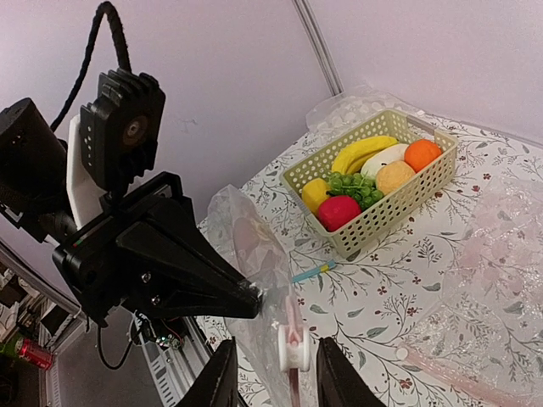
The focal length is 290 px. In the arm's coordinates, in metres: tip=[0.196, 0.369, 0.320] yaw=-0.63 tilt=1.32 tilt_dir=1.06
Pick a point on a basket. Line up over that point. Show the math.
Basket: pixel (394, 207)
Going straight down, the gripper lands at: (287, 357)
Gap right in the image ≈ 0.094 m
Gap up in the image ≈ 0.289 m
Image right, in the arm's axes = (cos(yaw), sin(yaw)) = (cos(-0.63), sin(-0.63)) = (0.808, -0.589)
Image up, in the arm's axes = (-sin(yaw), cos(yaw)) = (0.589, 0.808)
Move = gap right × image right + gap up × image up = 0.094 × (0.808, -0.589) + 0.289 × (0.589, 0.808) = (0.246, 0.178) m
New position = tip + move = (0.196, 0.369) + (0.246, 0.178) = (0.442, 0.547) m
Distance to move = √(0.246² + 0.178²) = 0.304 m
Lined up already (within 0.02 m)? 0.304 ≥ 0.02, so no
